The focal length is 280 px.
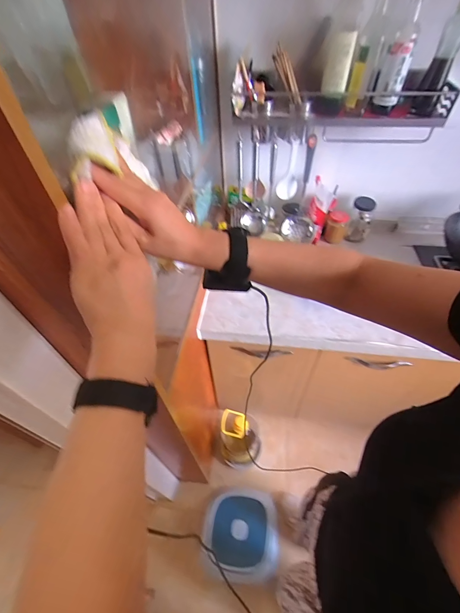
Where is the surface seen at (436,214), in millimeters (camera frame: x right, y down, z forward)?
(901, -403, 1182)

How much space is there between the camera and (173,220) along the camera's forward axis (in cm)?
32.1

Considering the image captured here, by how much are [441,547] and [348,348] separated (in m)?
0.652

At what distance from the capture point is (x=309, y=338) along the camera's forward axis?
79.8cm

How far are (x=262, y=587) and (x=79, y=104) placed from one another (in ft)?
5.806

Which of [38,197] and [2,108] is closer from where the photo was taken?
[2,108]

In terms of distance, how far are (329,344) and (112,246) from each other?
2.209 feet

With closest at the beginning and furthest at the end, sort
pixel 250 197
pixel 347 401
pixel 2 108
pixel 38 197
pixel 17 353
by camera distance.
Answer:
1. pixel 2 108
2. pixel 38 197
3. pixel 17 353
4. pixel 250 197
5. pixel 347 401

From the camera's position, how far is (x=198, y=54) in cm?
71.7

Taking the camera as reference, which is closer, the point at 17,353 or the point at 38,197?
the point at 38,197

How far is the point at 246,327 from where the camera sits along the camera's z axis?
0.829m

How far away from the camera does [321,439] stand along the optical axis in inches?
51.50

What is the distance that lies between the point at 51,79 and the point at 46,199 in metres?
0.891

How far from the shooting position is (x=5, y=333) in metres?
0.364

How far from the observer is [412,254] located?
42.54 inches

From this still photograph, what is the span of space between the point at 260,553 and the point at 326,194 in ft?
4.310

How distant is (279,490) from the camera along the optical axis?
1172mm

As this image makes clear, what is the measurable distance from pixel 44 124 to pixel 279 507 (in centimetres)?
164.1

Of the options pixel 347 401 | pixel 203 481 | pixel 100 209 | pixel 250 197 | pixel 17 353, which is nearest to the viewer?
pixel 100 209

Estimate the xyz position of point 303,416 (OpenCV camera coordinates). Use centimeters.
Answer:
(35.8, 53.4, 134.2)

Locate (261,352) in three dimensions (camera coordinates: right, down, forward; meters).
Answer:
(0.104, 0.149, 0.903)

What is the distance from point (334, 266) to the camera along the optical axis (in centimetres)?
35.2

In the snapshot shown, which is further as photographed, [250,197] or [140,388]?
[250,197]
